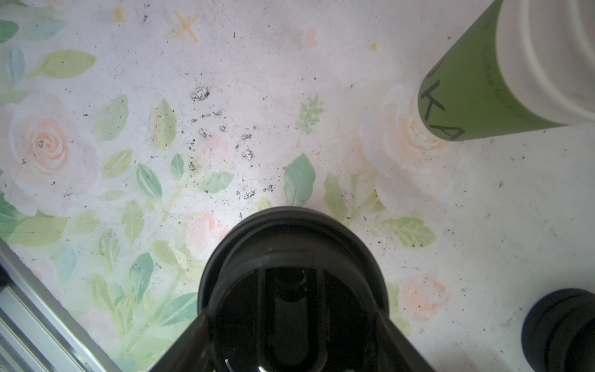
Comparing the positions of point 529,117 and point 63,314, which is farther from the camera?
point 63,314

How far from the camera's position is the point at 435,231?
0.202 metres

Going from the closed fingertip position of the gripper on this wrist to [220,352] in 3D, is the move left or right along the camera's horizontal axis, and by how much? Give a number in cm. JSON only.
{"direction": "left", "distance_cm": 2.8}

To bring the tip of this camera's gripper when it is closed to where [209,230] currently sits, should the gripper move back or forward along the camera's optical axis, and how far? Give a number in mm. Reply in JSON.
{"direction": "forward", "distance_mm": 112}

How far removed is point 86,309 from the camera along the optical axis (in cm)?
21.4

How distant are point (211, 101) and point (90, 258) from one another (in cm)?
19.1

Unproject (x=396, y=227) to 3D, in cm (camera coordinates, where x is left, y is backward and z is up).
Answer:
(-10.2, -20.3, -2.8)

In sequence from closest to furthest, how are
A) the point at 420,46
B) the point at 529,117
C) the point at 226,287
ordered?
the point at 226,287 < the point at 529,117 < the point at 420,46

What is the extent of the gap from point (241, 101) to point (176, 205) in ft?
0.374

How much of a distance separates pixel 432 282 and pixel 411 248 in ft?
0.128

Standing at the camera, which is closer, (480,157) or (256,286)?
(256,286)

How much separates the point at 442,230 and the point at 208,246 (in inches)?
9.09

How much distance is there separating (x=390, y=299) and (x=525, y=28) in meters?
0.200

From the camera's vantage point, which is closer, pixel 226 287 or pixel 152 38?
pixel 226 287

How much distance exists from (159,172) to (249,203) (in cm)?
9.3

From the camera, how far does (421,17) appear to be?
192mm

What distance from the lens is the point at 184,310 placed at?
21.2 cm

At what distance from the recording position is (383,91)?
0.196m

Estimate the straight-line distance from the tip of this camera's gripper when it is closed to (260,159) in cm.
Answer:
14.0

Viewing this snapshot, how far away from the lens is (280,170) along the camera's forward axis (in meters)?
0.202

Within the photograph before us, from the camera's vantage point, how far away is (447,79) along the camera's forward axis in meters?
0.142

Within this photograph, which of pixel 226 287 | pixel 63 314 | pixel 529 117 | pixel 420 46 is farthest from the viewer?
pixel 63 314

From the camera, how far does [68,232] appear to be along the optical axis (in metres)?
0.210

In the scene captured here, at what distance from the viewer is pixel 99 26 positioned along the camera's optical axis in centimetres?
19.9

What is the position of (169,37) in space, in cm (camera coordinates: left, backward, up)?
(11.6, -19.8, 14.1)

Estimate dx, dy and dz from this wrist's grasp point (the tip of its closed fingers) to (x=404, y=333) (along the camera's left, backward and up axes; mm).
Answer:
(-114, -114, -77)

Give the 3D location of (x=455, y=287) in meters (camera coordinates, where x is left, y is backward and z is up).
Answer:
(-0.161, -0.205, -0.083)
